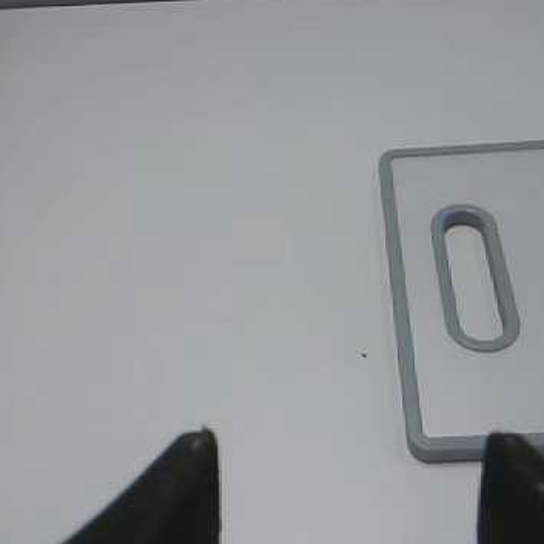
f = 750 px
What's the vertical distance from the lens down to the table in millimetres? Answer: About 334 mm
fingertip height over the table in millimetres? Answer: About 221 mm
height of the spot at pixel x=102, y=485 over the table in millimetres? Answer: About 0 mm
